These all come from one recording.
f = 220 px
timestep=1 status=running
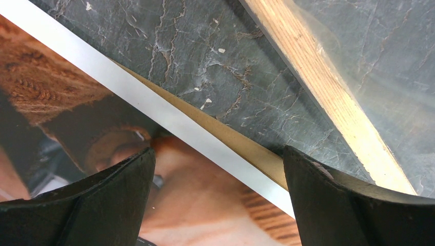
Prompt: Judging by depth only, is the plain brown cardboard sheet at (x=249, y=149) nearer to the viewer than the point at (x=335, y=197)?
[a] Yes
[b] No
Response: [b]

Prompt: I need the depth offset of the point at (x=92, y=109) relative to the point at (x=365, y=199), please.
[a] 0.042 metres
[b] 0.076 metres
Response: [b]

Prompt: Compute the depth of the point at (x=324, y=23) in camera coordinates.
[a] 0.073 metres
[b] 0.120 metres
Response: [b]

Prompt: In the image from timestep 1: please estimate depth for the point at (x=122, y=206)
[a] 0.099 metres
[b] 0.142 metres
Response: [a]

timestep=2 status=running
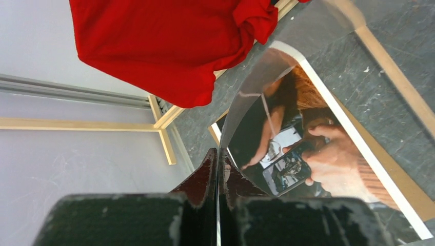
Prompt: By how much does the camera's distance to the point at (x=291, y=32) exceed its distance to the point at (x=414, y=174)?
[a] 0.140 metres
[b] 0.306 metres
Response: [a]

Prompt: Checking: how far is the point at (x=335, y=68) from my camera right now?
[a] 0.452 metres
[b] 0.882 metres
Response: [a]

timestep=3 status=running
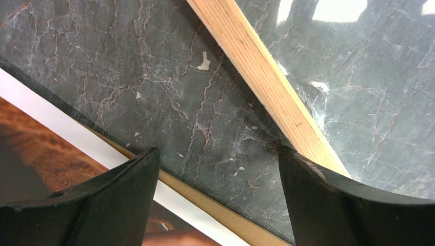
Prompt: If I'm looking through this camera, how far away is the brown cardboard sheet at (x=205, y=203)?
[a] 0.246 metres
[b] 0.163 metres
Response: [b]

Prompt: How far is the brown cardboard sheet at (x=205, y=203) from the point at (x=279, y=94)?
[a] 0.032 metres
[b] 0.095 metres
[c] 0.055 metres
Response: [b]

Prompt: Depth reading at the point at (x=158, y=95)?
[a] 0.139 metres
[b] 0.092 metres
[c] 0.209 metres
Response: [a]

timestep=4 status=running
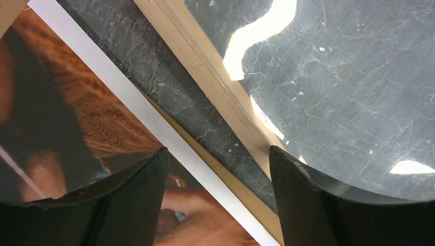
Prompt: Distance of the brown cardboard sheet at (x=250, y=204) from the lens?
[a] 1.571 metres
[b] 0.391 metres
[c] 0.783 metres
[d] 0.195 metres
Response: [d]

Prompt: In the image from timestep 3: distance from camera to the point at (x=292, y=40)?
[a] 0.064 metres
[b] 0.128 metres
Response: [b]

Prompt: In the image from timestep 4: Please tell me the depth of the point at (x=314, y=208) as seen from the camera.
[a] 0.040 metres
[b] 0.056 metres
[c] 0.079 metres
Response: [c]

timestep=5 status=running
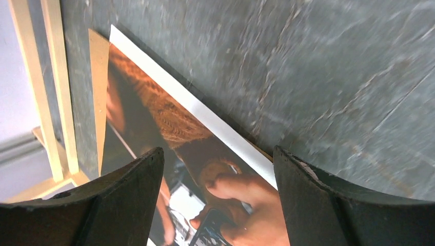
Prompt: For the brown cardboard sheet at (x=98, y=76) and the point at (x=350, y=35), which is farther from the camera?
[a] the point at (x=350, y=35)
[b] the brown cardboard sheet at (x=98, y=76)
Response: [b]

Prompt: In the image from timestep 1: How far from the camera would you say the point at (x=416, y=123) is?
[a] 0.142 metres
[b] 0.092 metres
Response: [a]

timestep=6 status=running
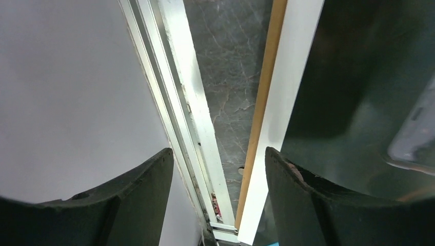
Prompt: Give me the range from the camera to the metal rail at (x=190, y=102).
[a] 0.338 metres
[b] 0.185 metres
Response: [b]

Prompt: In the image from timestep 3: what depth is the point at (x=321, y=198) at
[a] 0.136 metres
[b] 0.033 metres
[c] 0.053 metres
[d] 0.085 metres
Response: [d]

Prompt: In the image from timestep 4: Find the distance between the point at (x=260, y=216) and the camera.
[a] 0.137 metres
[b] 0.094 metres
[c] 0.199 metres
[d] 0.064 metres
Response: [c]

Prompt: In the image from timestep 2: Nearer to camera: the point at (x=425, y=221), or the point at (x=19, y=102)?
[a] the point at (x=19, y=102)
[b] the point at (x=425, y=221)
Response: [b]

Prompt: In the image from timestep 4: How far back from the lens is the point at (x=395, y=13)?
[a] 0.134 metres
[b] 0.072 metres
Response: [a]

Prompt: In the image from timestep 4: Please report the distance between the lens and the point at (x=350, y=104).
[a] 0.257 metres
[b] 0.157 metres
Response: [b]

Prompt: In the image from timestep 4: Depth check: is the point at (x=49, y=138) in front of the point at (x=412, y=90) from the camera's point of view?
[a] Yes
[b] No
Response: [b]

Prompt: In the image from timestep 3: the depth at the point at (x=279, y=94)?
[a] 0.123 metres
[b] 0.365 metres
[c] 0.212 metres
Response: [a]

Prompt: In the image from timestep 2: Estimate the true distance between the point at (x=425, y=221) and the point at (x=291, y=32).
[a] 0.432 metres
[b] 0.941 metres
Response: [a]

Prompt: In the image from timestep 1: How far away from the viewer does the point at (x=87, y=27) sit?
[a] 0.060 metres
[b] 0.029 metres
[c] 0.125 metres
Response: [c]

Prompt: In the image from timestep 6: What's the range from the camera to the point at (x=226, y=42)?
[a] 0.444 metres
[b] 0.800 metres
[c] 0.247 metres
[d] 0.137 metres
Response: [d]

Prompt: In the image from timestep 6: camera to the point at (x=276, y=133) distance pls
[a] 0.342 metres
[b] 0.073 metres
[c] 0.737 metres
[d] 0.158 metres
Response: [d]

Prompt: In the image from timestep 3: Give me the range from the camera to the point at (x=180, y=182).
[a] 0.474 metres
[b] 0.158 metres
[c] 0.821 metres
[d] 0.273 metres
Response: [b]

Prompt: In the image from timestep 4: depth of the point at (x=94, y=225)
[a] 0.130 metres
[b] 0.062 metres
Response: [b]

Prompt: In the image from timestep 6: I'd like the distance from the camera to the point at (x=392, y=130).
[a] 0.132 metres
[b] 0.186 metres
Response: [a]

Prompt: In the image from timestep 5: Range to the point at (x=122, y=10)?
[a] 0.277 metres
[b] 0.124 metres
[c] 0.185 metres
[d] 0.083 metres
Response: [c]

